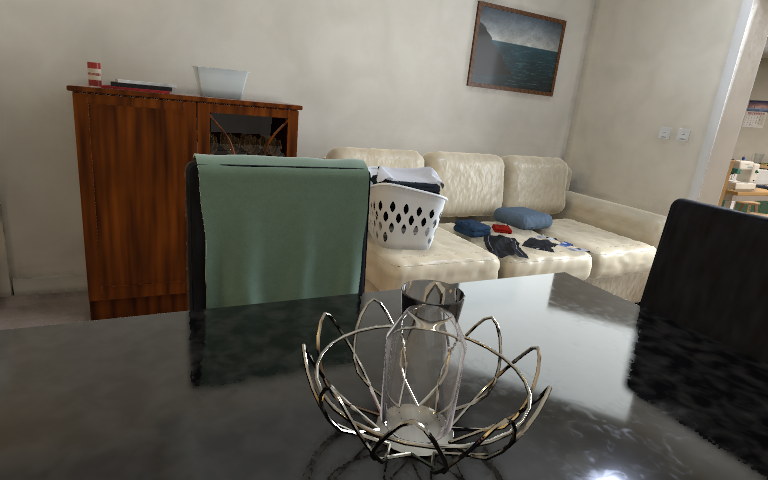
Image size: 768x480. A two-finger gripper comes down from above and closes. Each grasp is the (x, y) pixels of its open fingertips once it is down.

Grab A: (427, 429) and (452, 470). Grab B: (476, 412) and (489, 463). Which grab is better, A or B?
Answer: A

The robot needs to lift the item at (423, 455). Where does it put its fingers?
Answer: [[405, 460], [444, 420]]

